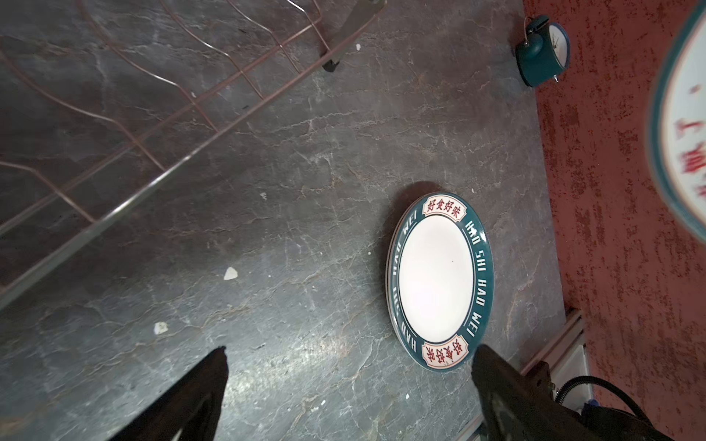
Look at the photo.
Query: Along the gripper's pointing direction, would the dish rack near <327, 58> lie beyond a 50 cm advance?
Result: No
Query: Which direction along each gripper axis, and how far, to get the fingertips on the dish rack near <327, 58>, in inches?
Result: left 0.7, then up 4.3, then forward 7.9
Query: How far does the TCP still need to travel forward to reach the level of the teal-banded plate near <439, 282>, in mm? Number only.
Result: 167
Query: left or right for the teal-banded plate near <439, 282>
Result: right
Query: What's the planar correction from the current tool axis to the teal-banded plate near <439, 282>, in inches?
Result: right 4.3, then down 4.1
